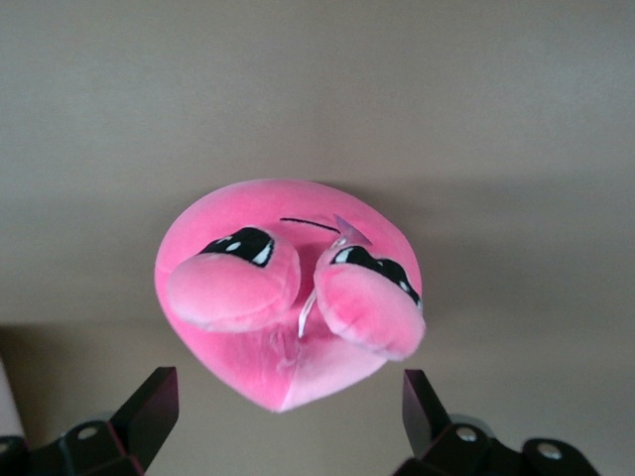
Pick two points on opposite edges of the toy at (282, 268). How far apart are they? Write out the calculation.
Real span ≈ 13.8 cm
Edge pixels: (240, 183), (341, 388)
Apparent span = √((341 − 240)² + (388 − 183)²) = 229 px
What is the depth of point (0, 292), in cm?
34.9
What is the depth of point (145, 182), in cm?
32.3
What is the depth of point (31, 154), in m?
0.319
